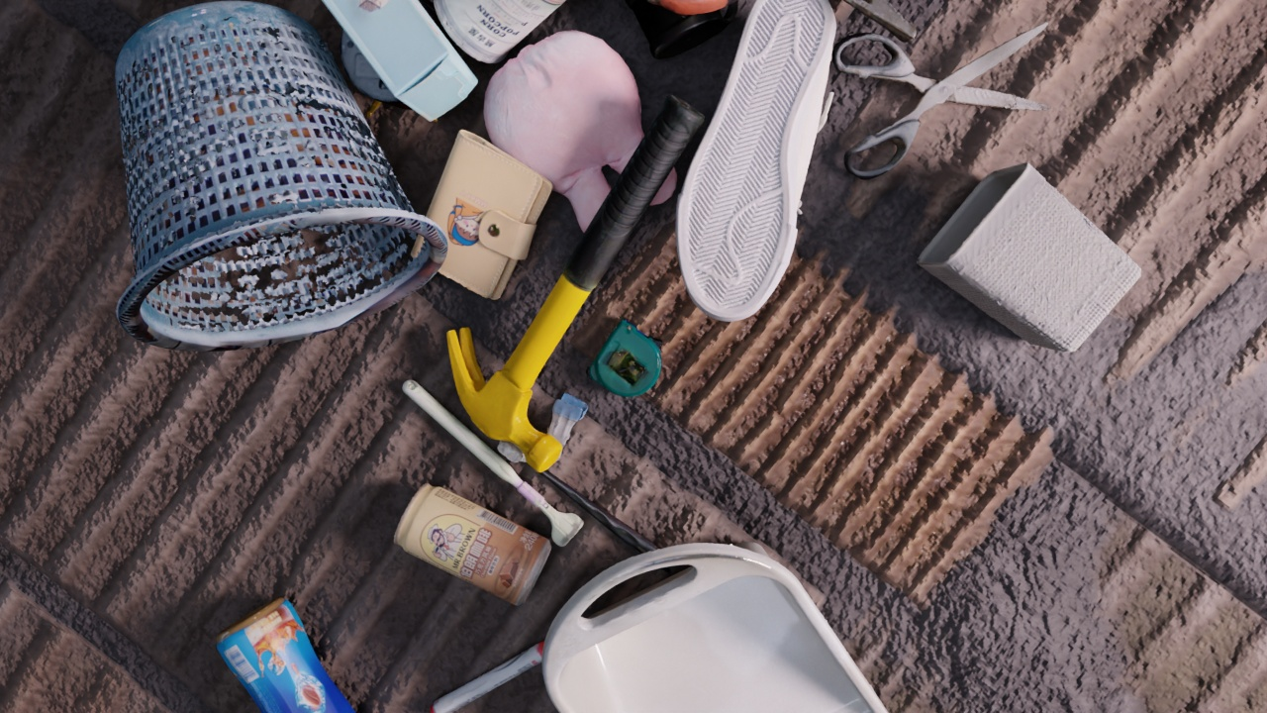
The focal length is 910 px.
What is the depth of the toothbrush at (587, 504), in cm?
74.7
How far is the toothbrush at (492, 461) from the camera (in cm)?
75.0
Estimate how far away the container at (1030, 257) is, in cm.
66.4
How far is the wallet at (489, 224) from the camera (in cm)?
71.6
